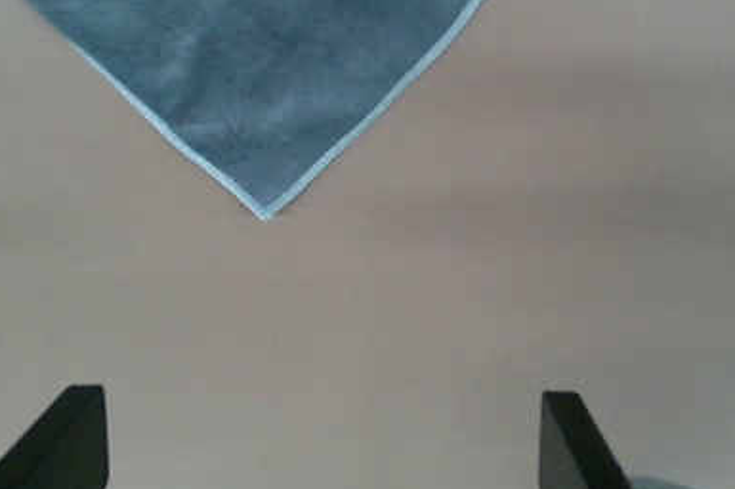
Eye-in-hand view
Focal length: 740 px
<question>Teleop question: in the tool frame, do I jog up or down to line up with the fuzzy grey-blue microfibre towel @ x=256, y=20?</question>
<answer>up</answer>
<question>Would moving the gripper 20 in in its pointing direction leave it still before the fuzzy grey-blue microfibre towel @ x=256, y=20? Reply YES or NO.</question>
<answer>NO</answer>
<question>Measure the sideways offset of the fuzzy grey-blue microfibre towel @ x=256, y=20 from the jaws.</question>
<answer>2.4 in to the left</answer>
